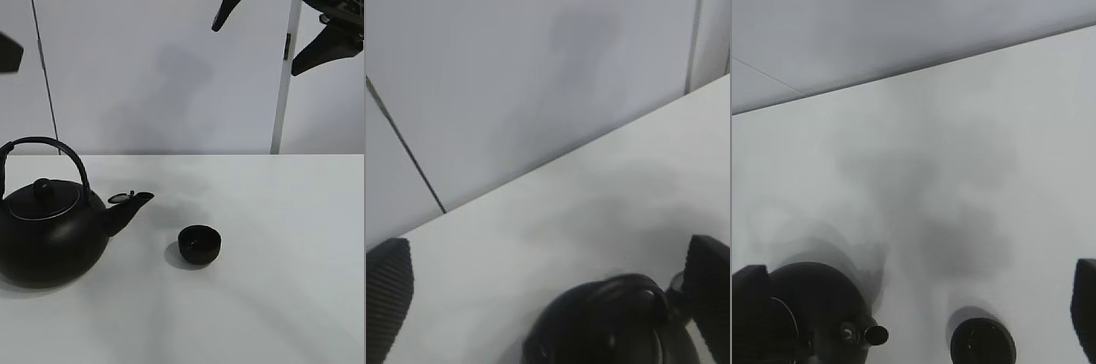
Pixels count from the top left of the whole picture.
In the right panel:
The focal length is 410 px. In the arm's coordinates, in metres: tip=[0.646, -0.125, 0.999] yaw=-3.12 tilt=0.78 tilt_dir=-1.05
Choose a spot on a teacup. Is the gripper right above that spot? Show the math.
Teacup: pixel (982, 352)
Going straight down, the gripper lands at: (1032, 299)
Offset right in the picture ≈ -0.041 m
Offset up in the picture ≈ -0.041 m
Picture right, in the arm's axes = (cos(yaw), sin(yaw)) = (cos(-3.12), sin(-3.12)) = (-1.000, -0.022)
Picture up, in the arm's axes = (-sin(yaw), cos(yaw)) = (0.022, -1.000)
Move = offset right × picture right + offset up × picture up = -0.041 × (-1.000, -0.022) + (-0.041) × (0.022, -1.000) = (0.040, 0.042) m
Goal = tip + move = (0.646, -0.125) + (0.040, 0.042) = (0.686, -0.083) m
Distance to move = √(0.040² + 0.042²) = 0.058 m
Lined up (within 0.02 m)? 0.058 ≥ 0.02, so no
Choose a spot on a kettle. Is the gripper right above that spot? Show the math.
Kettle: pixel (818, 326)
Going straight down, the gripper lands at: (1032, 299)
Offset right in the picture ≈ -0.157 m
Offset up in the picture ≈ -0.022 m
Picture right, in the arm's axes = (cos(yaw), sin(yaw)) = (cos(-3.12), sin(-3.12)) = (-1.000, -0.022)
Picture up, in the arm's axes = (-sin(yaw), cos(yaw)) = (0.022, -1.000)
Move = offset right × picture right + offset up × picture up = -0.157 × (-1.000, -0.022) + (-0.022) × (0.022, -1.000) = (0.157, 0.025) m
Goal = tip + move = (0.646, -0.125) + (0.157, 0.025) = (0.803, -0.100) m
Distance to move = √(0.157² + 0.025²) = 0.159 m
Lined up (within 0.02 m)? 0.159 ≥ 0.02, so no
